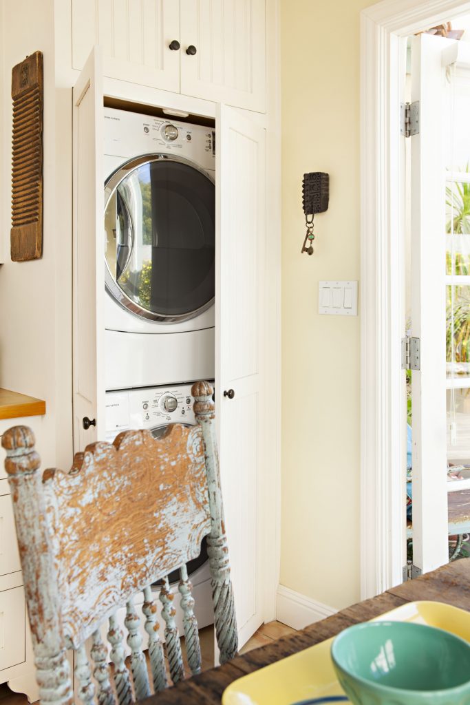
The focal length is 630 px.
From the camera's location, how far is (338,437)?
2.32m

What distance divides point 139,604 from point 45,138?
157 centimetres

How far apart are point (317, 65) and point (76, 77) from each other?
92 cm

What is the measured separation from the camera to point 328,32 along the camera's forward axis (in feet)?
7.54

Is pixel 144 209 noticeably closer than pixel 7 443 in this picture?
No

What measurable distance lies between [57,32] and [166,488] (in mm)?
1543

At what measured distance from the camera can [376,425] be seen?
85.3 inches

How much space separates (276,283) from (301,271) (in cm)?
13

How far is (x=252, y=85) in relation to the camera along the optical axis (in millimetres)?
2416

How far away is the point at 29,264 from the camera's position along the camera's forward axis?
2197mm

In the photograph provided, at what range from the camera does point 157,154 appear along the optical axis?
2.13 metres

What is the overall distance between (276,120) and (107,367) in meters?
1.21

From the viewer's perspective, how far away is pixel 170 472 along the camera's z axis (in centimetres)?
101

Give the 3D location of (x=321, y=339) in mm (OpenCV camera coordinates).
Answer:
(325, -51, 2381)

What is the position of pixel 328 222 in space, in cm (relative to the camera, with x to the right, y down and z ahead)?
(35, -48, 233)

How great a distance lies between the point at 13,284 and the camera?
7.74 feet

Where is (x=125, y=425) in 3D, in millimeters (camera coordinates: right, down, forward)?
(-367, 246, 2111)

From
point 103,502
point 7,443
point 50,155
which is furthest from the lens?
point 50,155

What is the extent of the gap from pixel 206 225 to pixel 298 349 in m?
0.60

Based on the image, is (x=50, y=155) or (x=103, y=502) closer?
(x=103, y=502)

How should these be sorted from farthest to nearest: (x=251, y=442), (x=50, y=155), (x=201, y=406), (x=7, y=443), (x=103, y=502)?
(x=251, y=442) → (x=50, y=155) → (x=201, y=406) → (x=103, y=502) → (x=7, y=443)

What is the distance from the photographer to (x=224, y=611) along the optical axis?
3.53ft

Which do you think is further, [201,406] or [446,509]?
[446,509]
